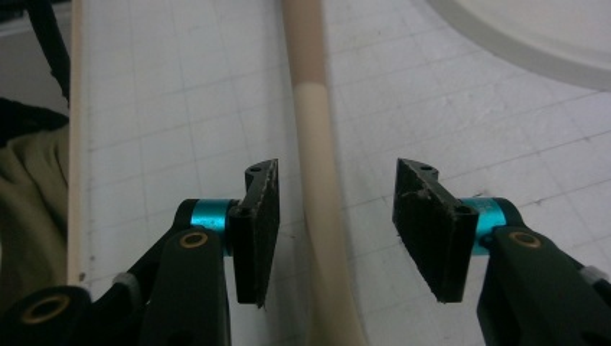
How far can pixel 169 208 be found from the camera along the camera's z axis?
0.423 feet

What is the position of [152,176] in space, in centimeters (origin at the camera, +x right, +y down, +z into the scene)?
(-6.6, 0.2, 13.5)

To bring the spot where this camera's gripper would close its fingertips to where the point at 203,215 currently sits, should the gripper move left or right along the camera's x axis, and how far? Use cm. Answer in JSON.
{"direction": "left", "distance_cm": 3.4}

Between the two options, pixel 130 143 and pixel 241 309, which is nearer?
pixel 241 309

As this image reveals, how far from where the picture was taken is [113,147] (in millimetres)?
141

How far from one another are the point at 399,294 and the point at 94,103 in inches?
6.39

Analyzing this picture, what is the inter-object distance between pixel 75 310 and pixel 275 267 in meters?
0.07

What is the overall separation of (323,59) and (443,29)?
6.6 centimetres

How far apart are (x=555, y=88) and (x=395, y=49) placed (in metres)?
0.08

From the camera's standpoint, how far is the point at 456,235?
0.07m

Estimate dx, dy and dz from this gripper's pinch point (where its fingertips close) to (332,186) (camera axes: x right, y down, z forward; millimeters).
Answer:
(2, -1, 16)

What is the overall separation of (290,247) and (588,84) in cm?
15.6

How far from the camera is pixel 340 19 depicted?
0.552 ft

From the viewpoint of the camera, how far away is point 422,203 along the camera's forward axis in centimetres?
8.0

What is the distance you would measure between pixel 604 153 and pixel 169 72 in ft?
0.66

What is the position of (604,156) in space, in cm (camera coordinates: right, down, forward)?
(12.7, -0.7, 13.2)

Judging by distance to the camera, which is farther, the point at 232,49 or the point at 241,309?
the point at 232,49

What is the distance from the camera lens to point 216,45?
0.16 m

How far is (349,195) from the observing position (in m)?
0.13

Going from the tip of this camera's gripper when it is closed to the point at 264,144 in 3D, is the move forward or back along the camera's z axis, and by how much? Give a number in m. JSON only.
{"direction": "forward", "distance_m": 0.027}

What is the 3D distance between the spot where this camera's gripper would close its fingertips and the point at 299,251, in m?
0.03

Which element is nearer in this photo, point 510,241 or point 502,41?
point 510,241

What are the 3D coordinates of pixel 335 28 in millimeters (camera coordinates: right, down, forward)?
(16, -77, 166)

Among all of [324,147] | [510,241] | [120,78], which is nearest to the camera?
[510,241]

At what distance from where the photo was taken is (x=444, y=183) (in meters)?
0.13

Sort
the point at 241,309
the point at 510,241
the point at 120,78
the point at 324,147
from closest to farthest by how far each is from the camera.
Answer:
the point at 510,241 < the point at 241,309 < the point at 324,147 < the point at 120,78

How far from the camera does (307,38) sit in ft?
0.52
